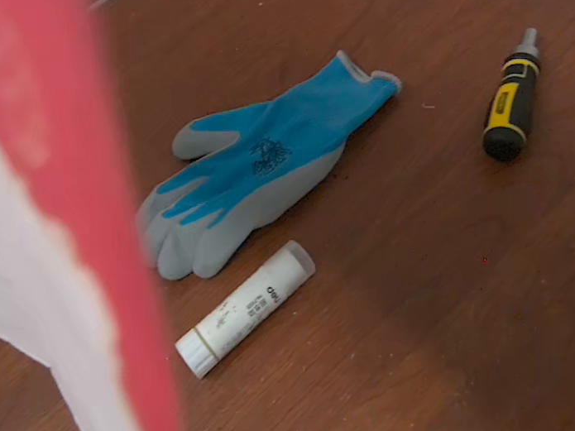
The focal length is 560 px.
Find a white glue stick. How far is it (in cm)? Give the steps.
Pixel: (265, 289)
Edge pixels: (186, 363), (304, 251)
Apparent size = √((304 − 186)² + (363 − 251)²) = 163 px
Real size ≈ 9.7 cm
Depth = focal length × real size / apparent size = 560 × 9.7 / 163 = 33.3 cm
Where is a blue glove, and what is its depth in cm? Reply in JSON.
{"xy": [271, 148], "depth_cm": 43.2}
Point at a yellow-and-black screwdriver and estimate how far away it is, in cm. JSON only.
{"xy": [509, 127], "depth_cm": 36.6}
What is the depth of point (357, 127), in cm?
43.7
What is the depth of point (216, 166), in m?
0.423
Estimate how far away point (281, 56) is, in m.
0.514
